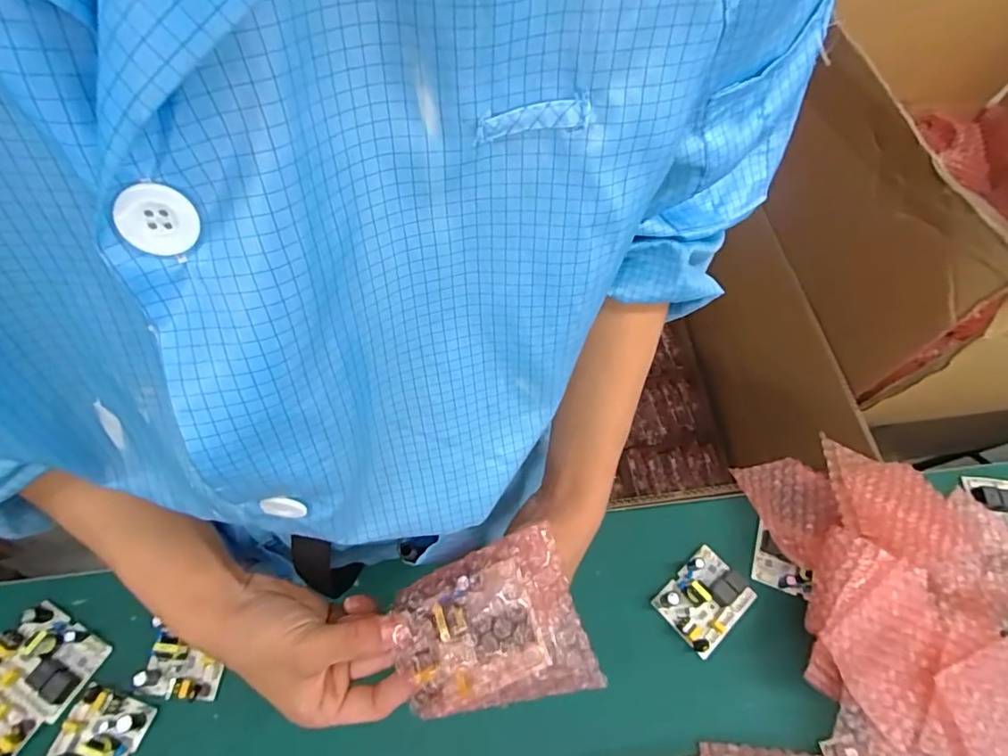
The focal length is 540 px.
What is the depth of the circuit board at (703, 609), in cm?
49.4
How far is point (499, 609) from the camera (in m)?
0.300
